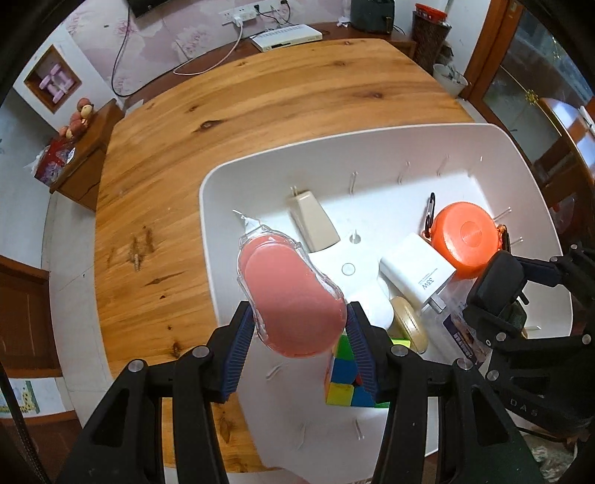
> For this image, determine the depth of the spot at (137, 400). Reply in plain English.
Along the camera's viewing axis, the spot at (137, 400) is 4.6 centimetres out.
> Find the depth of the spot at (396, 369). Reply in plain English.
Along the camera's viewing axis, the spot at (396, 369) is 6.8 centimetres out.
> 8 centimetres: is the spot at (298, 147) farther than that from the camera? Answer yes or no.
Yes.
